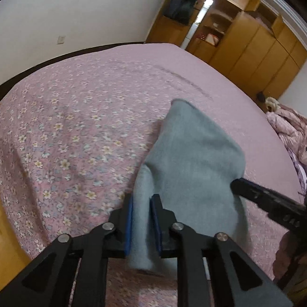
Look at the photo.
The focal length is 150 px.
Taking the bed seen at (75, 106) as the reference, how far behind it is the spot at pixel (214, 88) in depth?
0.336 metres.
What is the distance between the bed seen at (75, 106) and the pants seen at (193, 151), measured point to point?
0.178 metres.
Estimate the distance between the camera and the pants seen at (193, 151).
0.179 metres.
Depth estimate for the spot at pixel (43, 122), please.
0.150 metres.
Depth comparison between the spot at pixel (85, 133) and the spot at pixel (112, 199): which is farther?
The spot at pixel (85, 133).
